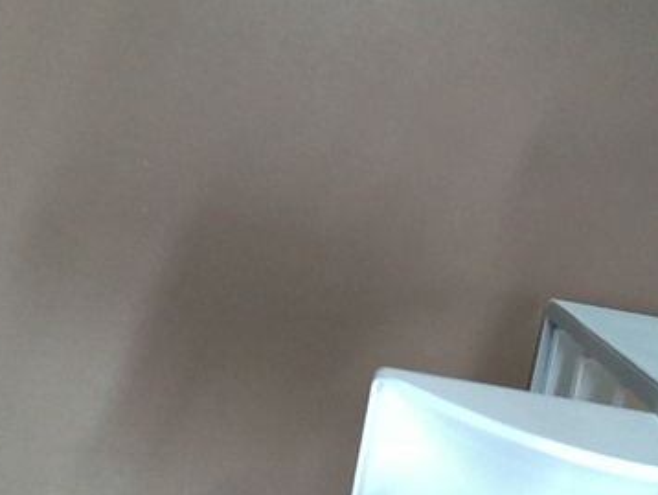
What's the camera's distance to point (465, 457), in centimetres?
Around 24.2 centimeters
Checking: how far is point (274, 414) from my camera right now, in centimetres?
Around 49.3 centimeters
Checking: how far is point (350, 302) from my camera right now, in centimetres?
Around 47.9 centimeters
